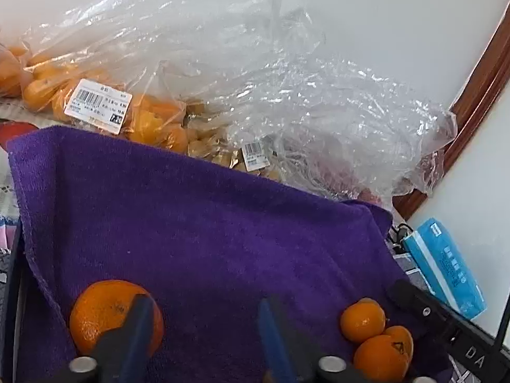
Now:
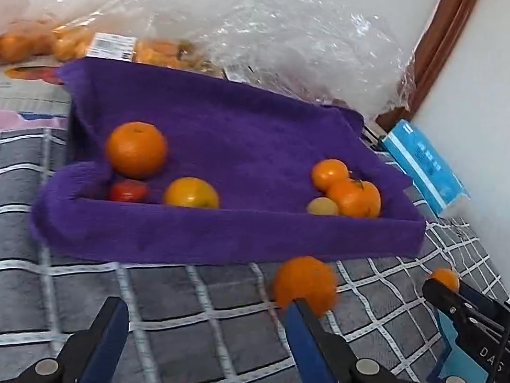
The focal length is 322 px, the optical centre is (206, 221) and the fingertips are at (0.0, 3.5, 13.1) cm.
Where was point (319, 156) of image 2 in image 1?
[346, 283]
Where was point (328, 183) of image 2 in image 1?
[361, 336]
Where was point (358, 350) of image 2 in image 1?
out of view
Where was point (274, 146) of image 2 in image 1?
[295, 274]
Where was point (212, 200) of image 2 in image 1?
out of view
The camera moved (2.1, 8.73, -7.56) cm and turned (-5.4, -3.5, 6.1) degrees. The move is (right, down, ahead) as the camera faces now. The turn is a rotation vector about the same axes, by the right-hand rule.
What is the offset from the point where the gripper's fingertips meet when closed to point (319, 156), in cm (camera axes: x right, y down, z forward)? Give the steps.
Match in image 1: (346, 283)
Lens distortion: too large to triangulate
Estimated depth: about 33.6 cm
Right of the camera: about 12.5 cm
Down from the camera: about -7.2 cm
Offset = (right, down, depth) - fingertips = (12.5, -7.2, 33.6) - (0.0, 3.5, 13.1) = (12.5, -10.7, 20.5) cm
Between the fingers? no
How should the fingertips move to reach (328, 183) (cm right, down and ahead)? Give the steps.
Match in image 1: (361, 336)
Lens distortion: too large to triangulate
Estimated depth: about 27.9 cm
Right of the camera: about 11.2 cm
Down from the camera: about -3.5 cm
Offset = (right, down, depth) - fingertips = (11.2, -3.5, 27.9) - (0.0, 3.5, 13.1) = (11.2, -7.0, 14.8) cm
Between the fingers? no
